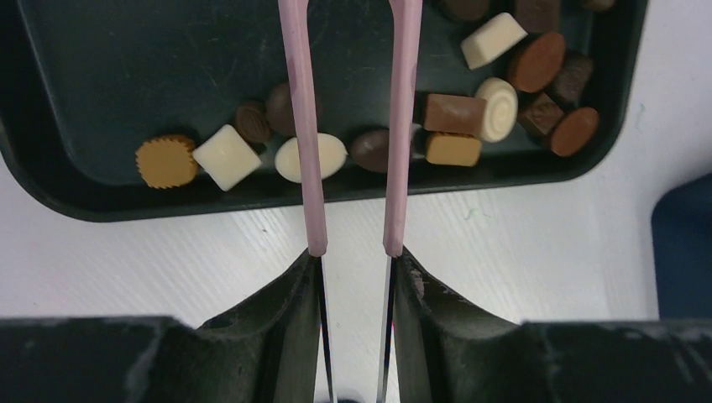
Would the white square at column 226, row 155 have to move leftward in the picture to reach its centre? No
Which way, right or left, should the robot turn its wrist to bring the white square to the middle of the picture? Left
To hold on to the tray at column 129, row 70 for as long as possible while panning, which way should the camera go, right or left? Left
